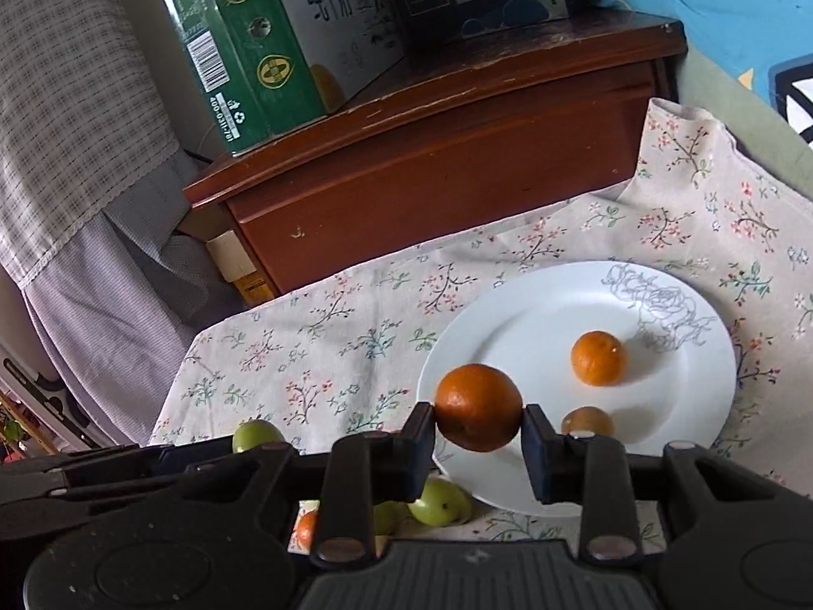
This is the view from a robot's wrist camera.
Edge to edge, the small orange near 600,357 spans 3.4 centimeters.
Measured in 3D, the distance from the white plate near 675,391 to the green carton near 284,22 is 39.9 centimeters.
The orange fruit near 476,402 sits 13.5 centimeters from the camera.
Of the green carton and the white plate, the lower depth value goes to the white plate.
